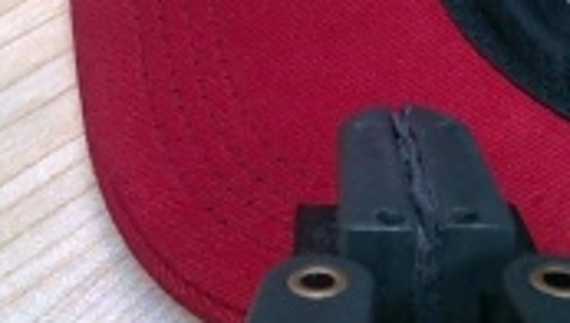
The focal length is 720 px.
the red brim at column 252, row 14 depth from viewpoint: 13.6 cm
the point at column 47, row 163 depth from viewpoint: 13.7 cm
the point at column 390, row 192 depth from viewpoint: 8.3 cm
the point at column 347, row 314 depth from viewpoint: 6.7 cm
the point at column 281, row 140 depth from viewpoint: 12.0 cm
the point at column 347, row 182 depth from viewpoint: 8.6 cm
